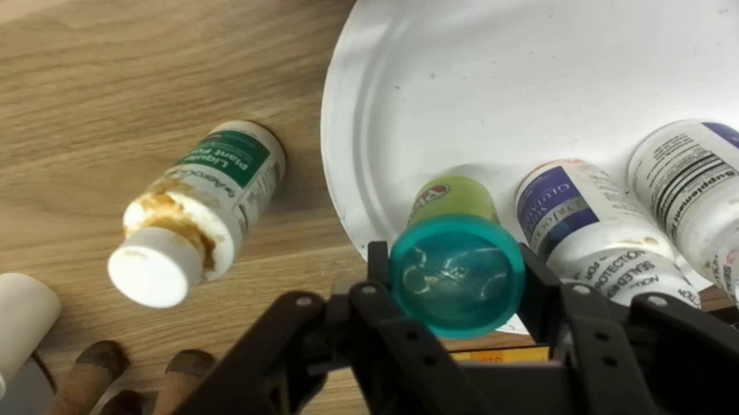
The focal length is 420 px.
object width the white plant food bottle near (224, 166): 41 mm
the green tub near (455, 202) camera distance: 160 mm
